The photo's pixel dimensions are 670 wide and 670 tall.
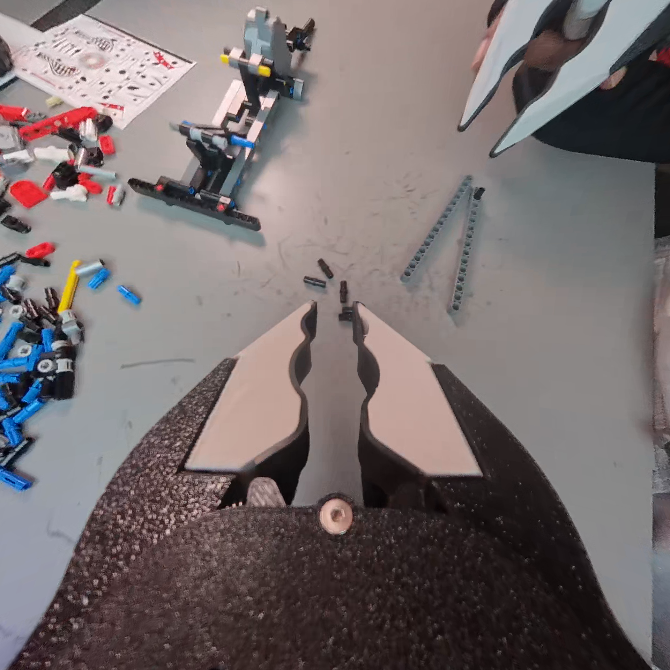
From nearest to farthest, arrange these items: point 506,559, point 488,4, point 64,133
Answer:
1. point 506,559
2. point 64,133
3. point 488,4

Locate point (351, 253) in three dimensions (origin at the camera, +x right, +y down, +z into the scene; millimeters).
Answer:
(13, -63, 216)

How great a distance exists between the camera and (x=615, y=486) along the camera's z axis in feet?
0.566

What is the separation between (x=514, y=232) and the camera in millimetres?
232

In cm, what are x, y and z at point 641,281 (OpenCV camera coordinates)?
(24.4, -4.2, 22.4)

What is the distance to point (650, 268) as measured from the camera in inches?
9.00

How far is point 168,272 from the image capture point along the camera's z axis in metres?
0.200

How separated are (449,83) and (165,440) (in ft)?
1.289

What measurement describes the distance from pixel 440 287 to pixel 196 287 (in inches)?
6.99

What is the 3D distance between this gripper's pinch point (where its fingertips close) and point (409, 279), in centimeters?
8.1

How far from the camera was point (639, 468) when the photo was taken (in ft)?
0.581

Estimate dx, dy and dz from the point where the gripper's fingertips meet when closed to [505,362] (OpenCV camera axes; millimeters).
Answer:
(118, 34, 42)

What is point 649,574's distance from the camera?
159 millimetres

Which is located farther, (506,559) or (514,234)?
(514,234)

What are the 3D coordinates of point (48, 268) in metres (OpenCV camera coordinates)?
(-0.198, -0.046, 0.194)

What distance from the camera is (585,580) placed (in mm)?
47

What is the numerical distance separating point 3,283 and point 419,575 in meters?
0.282

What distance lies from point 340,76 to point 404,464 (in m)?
0.360

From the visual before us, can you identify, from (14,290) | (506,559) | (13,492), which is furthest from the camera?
(14,290)

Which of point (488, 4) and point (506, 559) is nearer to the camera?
point (506, 559)

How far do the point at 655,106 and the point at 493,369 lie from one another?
31.2 cm

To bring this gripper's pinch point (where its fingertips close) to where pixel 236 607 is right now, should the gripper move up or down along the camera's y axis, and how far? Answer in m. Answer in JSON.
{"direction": "down", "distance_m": 0.054}

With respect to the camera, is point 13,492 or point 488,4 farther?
point 488,4

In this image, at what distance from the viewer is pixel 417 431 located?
0.072 m

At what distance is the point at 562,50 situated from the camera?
211mm

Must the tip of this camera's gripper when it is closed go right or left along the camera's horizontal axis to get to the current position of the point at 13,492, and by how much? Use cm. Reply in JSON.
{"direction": "left", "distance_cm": 17.3}

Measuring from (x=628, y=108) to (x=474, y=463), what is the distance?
0.390m
